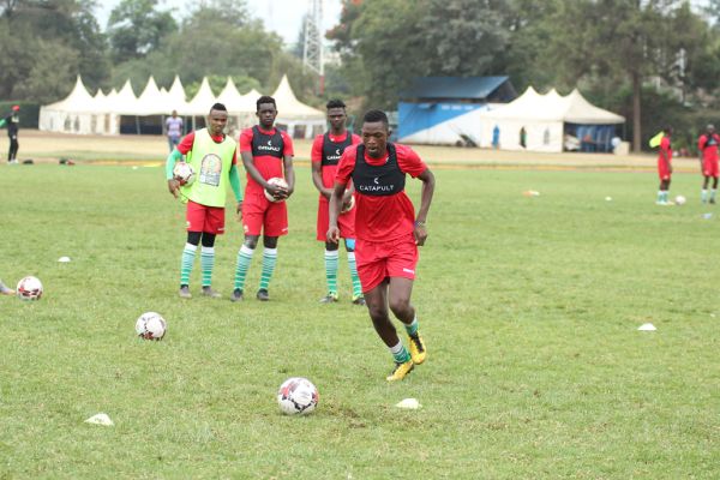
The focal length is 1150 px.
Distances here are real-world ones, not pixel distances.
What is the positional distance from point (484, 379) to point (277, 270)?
7095 millimetres

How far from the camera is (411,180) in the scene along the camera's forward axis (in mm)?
39344

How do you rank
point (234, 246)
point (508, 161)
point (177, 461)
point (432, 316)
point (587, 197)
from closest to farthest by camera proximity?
1. point (177, 461)
2. point (432, 316)
3. point (234, 246)
4. point (587, 197)
5. point (508, 161)

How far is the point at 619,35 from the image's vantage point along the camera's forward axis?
6956 cm

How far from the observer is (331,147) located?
13367 mm

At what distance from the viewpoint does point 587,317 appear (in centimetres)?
1270

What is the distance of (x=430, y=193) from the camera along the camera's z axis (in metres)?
9.77

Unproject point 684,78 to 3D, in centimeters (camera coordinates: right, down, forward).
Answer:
(2098, -1043, 7425)

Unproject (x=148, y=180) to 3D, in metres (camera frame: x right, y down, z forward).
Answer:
(-6.28, -1.76, 34.09)

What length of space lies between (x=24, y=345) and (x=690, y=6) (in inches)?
2579

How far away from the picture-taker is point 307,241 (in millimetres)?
19891

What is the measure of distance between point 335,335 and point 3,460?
493 cm

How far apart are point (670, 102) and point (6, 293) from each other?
6656 cm

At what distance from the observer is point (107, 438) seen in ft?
23.8

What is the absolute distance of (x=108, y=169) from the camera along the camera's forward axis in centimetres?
3947

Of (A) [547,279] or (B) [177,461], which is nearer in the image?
(B) [177,461]

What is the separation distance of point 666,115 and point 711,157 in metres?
46.3

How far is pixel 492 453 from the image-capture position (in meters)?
7.17

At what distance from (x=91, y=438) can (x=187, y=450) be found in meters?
0.66

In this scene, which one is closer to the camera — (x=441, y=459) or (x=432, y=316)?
(x=441, y=459)

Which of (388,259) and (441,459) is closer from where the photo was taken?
(441,459)

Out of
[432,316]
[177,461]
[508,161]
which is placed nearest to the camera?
[177,461]

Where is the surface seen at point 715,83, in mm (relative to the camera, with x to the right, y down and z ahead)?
(22857, -10060, 73812)
